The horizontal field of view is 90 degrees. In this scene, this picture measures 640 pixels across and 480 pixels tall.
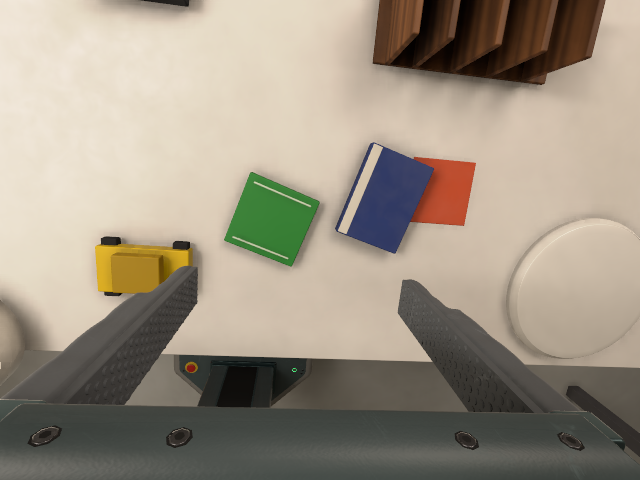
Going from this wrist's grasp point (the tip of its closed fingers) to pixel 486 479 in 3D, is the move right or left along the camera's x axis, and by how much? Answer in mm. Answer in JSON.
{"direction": "right", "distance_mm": 42}

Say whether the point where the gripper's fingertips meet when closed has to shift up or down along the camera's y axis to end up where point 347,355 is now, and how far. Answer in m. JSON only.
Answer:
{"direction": "down", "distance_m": 0.168}

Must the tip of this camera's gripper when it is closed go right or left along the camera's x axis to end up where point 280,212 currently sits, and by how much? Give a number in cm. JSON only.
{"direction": "left", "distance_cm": 4.7}

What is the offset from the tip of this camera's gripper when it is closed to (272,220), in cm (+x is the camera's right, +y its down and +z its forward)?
(-5.9, -6.2, 27.2)

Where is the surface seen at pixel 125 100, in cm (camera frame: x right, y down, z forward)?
(-26.6, -19.1, 43.8)

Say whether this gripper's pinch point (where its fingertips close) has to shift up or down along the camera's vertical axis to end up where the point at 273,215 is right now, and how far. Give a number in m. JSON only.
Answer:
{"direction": "up", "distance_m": 0.069}

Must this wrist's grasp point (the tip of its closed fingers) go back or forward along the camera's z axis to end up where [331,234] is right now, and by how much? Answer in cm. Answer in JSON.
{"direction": "forward", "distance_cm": 30.0}

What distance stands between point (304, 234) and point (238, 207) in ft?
0.344

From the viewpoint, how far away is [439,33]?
1.215ft

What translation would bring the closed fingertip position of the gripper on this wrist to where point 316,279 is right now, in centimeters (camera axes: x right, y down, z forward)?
(0.6, 3.2, 31.5)

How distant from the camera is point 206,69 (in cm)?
43.8

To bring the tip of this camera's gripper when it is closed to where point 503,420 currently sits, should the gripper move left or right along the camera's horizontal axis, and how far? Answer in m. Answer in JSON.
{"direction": "right", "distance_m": 0.054}

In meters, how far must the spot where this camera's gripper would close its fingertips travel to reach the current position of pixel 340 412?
0.134

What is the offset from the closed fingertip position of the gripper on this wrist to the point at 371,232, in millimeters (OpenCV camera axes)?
(90, -44, 280)

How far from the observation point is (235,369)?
1233 mm

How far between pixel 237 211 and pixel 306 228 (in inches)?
4.11

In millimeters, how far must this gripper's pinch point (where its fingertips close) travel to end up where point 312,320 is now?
346

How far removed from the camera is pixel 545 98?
48.6 centimetres

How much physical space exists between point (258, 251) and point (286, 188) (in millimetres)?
104

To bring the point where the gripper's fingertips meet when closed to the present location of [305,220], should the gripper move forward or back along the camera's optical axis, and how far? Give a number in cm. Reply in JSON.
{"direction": "forward", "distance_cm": 27.6}
